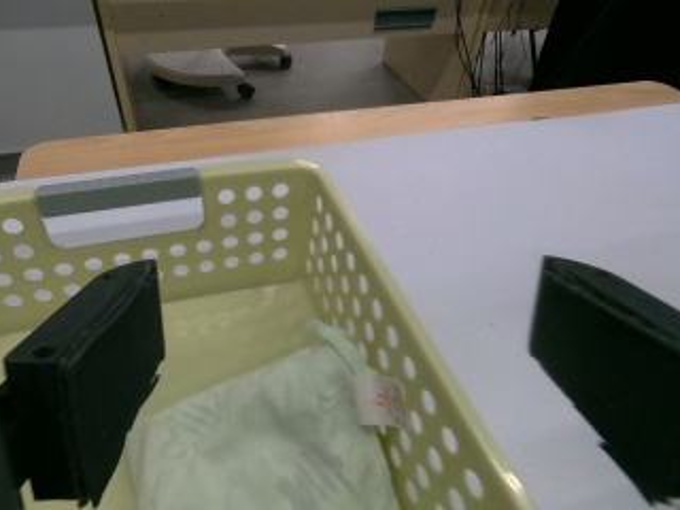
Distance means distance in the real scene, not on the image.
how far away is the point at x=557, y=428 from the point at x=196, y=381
Around 189mm
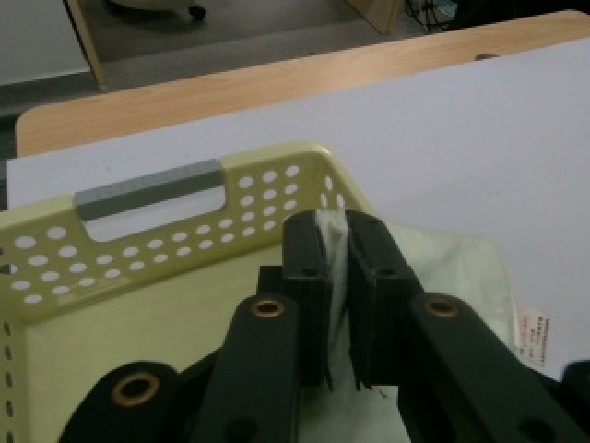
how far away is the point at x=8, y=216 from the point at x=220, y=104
Around 260mm
